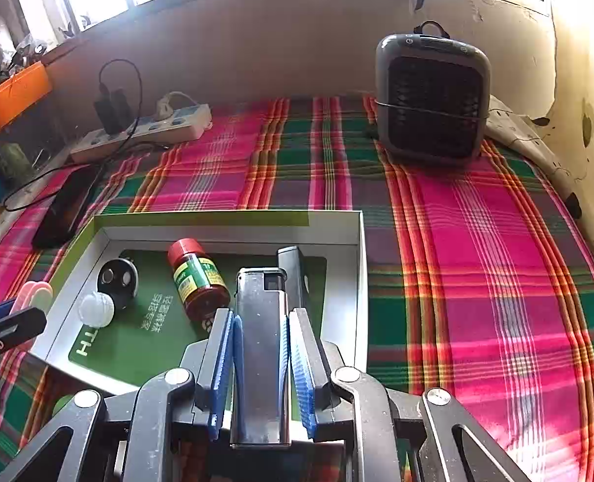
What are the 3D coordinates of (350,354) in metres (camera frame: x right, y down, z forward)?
(0.034, 0.069, 0.173)

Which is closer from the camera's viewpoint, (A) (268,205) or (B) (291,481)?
(B) (291,481)

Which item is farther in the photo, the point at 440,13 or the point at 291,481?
the point at 440,13

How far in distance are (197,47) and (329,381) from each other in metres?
0.495

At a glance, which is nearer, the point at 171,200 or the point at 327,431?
the point at 327,431

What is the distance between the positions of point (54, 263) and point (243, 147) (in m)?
0.264

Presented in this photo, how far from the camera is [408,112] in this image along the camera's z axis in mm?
262

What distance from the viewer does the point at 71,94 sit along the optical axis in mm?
436

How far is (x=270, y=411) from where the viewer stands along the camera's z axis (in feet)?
0.309

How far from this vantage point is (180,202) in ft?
0.954

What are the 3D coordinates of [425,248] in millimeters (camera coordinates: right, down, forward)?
(102, 6, 223)

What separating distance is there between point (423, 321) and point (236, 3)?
1.515 feet

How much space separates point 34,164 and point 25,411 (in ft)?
1.700

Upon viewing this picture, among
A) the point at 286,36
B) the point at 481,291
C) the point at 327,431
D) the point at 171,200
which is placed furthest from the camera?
the point at 286,36

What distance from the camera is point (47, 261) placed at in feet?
0.833

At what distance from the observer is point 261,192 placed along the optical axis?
28.7cm

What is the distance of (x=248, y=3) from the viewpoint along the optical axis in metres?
0.337

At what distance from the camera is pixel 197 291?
0.177 meters

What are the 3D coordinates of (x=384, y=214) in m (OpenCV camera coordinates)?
(0.076, -0.022, 0.253)

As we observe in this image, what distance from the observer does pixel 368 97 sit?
1.370ft

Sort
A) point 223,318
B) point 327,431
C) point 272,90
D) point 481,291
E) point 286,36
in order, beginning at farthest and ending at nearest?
point 272,90 → point 286,36 → point 481,291 → point 223,318 → point 327,431

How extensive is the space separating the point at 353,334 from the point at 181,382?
5.11 inches

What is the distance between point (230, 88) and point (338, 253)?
367 mm
